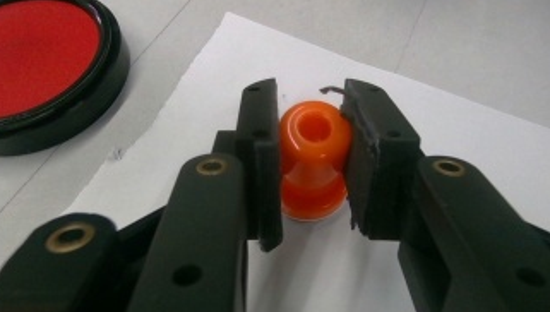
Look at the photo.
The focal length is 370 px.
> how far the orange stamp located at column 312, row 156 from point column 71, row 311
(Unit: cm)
6.2 cm
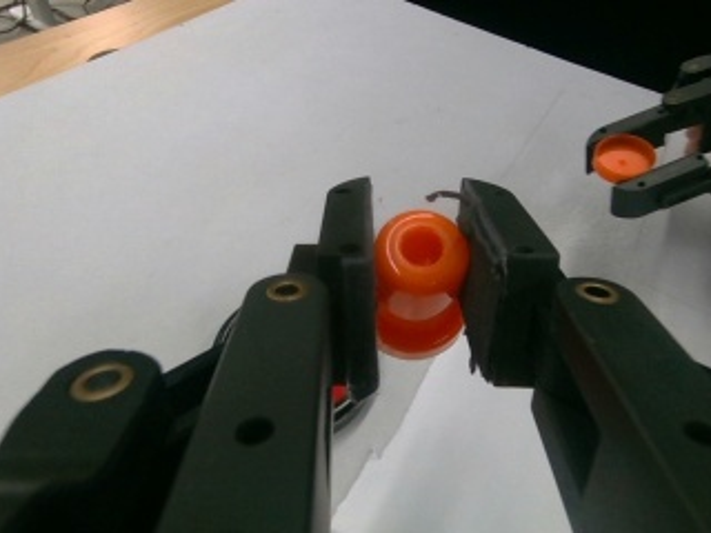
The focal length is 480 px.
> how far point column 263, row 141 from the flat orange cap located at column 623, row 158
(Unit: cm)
21.0 cm
